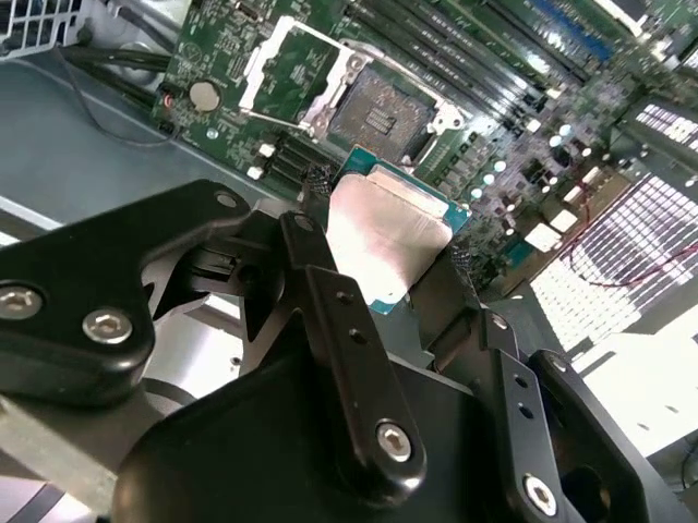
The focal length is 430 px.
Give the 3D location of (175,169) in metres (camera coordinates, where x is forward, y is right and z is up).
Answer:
(0.292, -0.117, 0.061)

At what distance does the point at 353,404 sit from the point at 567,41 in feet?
0.98

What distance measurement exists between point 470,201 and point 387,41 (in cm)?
13.3

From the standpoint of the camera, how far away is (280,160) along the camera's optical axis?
1.065 ft

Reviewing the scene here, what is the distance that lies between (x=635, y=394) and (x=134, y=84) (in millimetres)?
590

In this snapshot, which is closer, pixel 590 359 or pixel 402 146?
pixel 590 359

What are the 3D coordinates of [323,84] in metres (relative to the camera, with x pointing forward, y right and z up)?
(0.295, -0.016, 0.120)

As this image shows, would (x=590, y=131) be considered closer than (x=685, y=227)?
No

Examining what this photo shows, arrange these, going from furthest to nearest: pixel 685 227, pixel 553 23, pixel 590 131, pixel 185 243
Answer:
1. pixel 590 131
2. pixel 553 23
3. pixel 685 227
4. pixel 185 243

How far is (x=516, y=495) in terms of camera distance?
6.4 centimetres

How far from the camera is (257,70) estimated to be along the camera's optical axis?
248 millimetres

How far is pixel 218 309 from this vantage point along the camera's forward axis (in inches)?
8.50

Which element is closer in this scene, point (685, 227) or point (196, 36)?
point (685, 227)

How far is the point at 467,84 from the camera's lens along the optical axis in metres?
0.29

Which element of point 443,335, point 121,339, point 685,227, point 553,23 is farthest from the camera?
point 553,23

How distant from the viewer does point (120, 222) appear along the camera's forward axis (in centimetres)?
8.3

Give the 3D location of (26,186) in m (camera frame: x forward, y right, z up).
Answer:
(0.205, -0.153, 0.035)

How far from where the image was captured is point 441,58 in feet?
0.93

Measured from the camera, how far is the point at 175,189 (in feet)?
0.33

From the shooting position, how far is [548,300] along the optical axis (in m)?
0.31

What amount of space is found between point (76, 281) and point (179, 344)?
35.4cm

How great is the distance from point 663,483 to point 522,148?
27.2 cm
